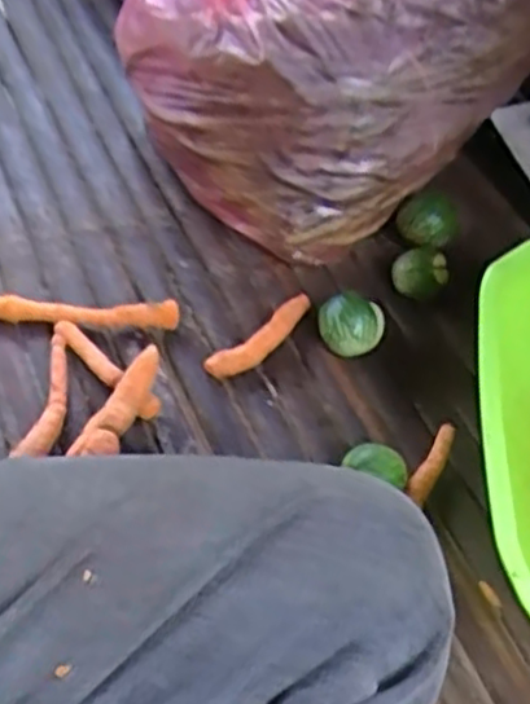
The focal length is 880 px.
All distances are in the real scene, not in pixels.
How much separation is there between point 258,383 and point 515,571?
0.231 metres

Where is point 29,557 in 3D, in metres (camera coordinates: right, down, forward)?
(-0.092, 0.080, 0.345)

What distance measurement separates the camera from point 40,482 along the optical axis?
1.229ft

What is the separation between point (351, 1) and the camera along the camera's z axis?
0.593m

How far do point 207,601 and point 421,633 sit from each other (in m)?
0.093

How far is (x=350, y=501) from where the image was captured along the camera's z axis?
37.0 centimetres

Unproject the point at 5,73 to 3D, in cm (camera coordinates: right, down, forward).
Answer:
(-23.7, -25.6, 81.8)

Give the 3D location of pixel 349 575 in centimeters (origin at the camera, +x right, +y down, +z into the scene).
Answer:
(3.4, 8.9, 35.0)

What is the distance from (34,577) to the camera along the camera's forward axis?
1.119 ft

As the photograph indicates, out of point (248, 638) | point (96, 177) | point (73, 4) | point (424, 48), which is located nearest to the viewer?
point (248, 638)

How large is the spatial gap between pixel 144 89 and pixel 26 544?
433 millimetres

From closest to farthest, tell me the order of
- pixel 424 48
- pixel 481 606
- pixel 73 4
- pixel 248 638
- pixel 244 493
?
pixel 248 638, pixel 244 493, pixel 481 606, pixel 424 48, pixel 73 4

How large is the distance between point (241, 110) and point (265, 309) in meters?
0.139

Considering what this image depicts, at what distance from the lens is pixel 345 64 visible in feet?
1.881

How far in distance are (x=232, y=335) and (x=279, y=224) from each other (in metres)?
0.088

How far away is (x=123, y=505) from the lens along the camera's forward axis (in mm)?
362

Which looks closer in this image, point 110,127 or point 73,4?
point 110,127

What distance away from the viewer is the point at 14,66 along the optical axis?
0.826 meters

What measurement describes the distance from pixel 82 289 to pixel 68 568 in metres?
0.336

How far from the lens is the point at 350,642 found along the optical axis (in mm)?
342

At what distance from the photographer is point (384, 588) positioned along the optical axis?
354 mm

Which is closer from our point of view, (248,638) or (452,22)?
(248,638)
